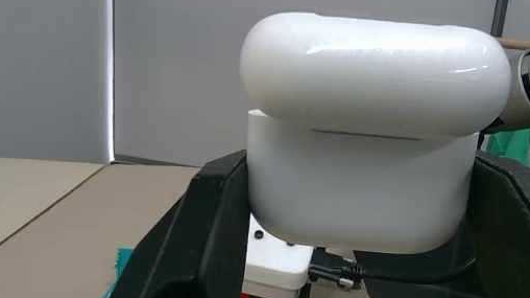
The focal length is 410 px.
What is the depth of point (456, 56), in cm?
7.2
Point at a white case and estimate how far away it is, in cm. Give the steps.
Location: (362, 142)
Edge pixels: (359, 250), (379, 21)
Size in the image = √((379 - 359)² + (250 - 21)²) = 230 px
Actual size ≈ 4.9 cm
Depth = focal length · actual size / size in the image = 410 · 4.9 / 230 = 8.7 cm
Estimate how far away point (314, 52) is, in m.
0.072
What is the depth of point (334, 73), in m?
0.072
